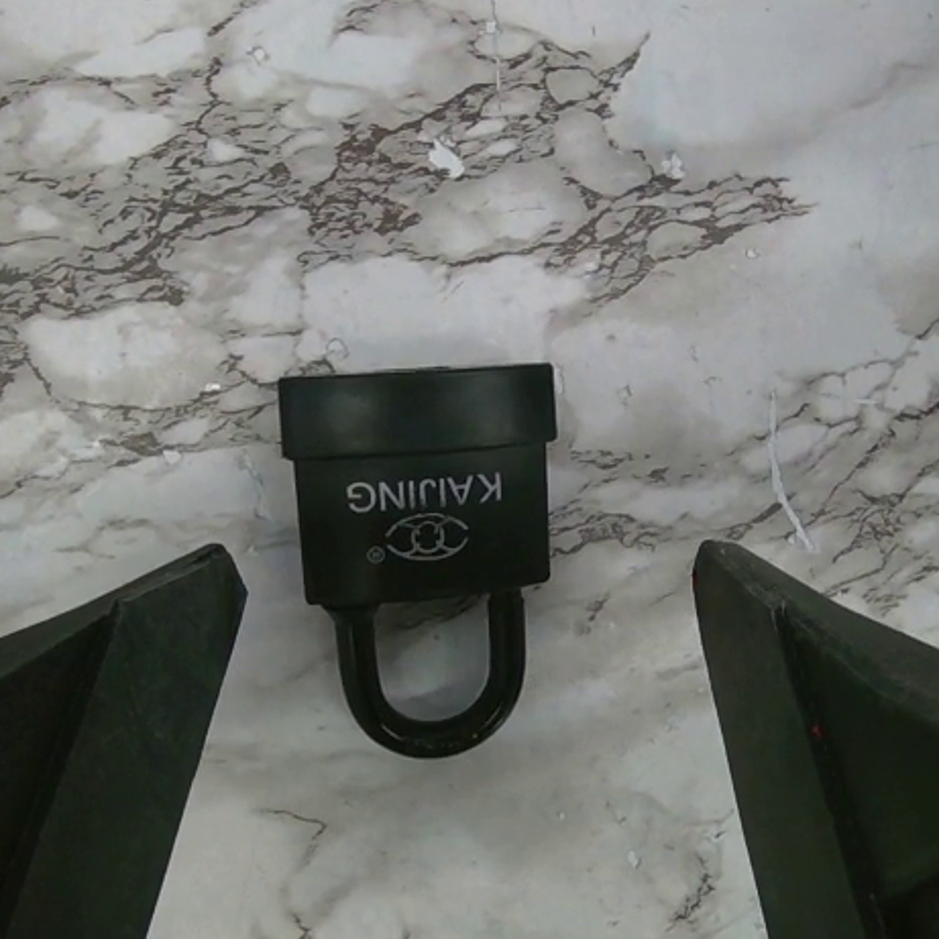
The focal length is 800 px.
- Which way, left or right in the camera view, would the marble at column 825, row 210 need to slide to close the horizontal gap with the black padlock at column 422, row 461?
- left
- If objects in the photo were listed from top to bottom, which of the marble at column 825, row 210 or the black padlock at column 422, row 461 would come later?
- the black padlock
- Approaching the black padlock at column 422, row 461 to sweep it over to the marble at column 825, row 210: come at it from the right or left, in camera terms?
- left
